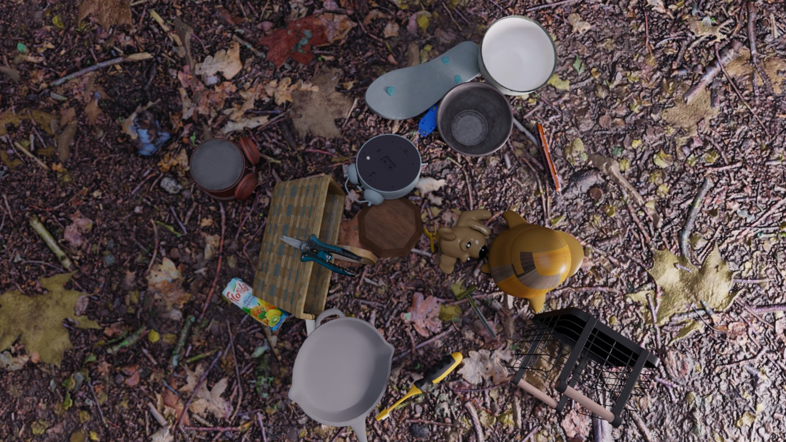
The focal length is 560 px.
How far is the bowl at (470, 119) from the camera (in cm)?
108.7
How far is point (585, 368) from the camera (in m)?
0.90
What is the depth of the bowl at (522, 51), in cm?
109.3
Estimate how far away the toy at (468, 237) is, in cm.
105.6
